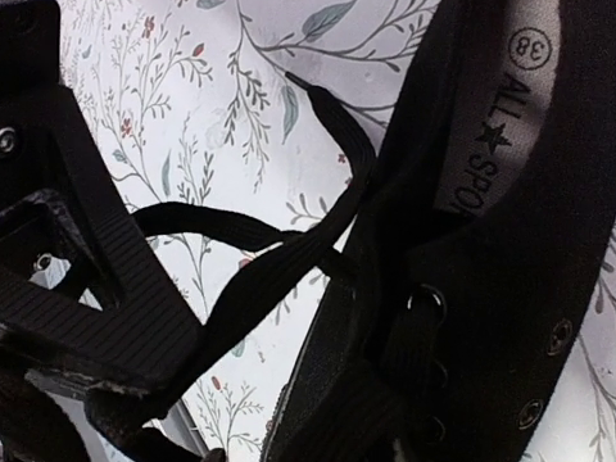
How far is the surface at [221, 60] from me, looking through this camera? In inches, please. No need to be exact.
9 in
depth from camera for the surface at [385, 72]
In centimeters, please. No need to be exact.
16 cm
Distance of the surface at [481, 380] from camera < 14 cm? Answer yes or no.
yes
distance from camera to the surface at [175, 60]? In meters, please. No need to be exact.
0.26 m
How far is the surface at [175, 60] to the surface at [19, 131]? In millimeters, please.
196 mm
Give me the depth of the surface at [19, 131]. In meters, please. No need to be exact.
0.08 m
